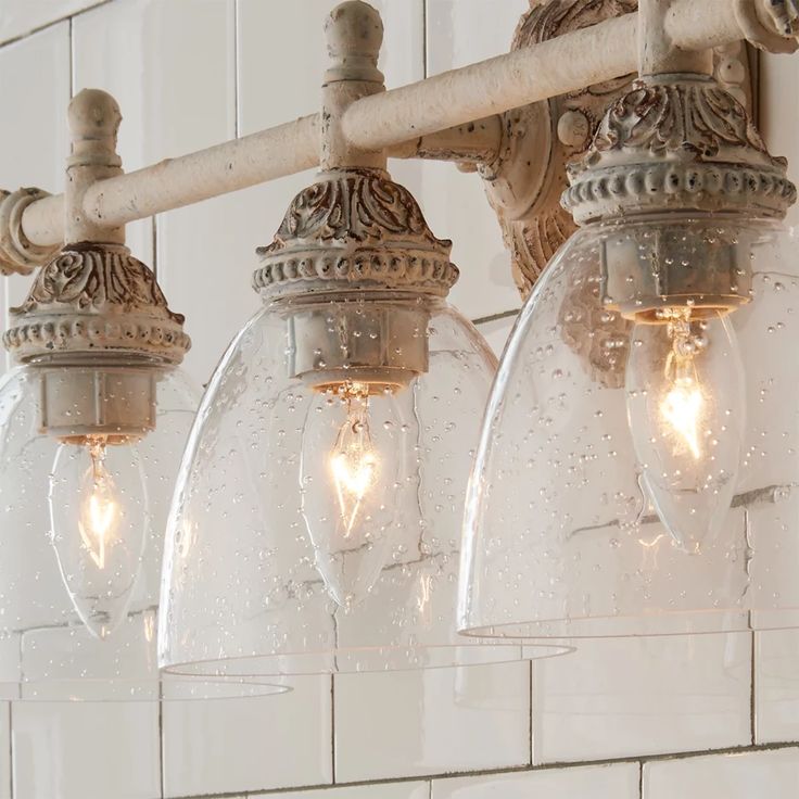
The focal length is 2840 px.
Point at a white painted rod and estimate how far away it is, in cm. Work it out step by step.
Pixel: (237, 173)
Endpoints: (25, 212), (501, 121)
Apparent size = sqrt((501 - 25)^2 + (212 - 121)^2) = 485 px
Actual size: about 18.9 cm
Distance = focal length * actual size / apparent size = 2840 * 18.9 / 485 = 110.7 cm
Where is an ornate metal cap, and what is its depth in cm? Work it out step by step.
Pixel: (355, 240)
Endpoints: (257, 251), (451, 242)
Apparent size = sqrt((451 - 257)^2 + (251 - 242)^2) = 194 px
Actual size: about 6.7 cm
Distance = focal length * actual size / apparent size = 2840 * 6.7 / 194 = 98.1 cm
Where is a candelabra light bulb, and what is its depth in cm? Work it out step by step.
Pixel: (687, 419)
Endpoints: (681, 308), (694, 552)
Apparent size = sqrt((694 - 681)^2 + (552 - 308)^2) = 244 px
Actual size: about 7.6 cm
Distance = focal length * actual size / apparent size = 2840 * 7.6 / 244 = 88.5 cm
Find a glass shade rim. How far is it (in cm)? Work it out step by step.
Pixel: (369, 666)
Endpoints: (161, 669), (571, 649)
Apparent size = sqrt((571 - 161)^2 + (669 - 649)^2) = 410 px
Actual size: about 14.4 cm
Distance = focal length * actual size / apparent size = 2840 * 14.4 / 410 = 99.7 cm
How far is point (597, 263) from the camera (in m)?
0.889
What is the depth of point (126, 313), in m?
1.109
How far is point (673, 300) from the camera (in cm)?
87.7
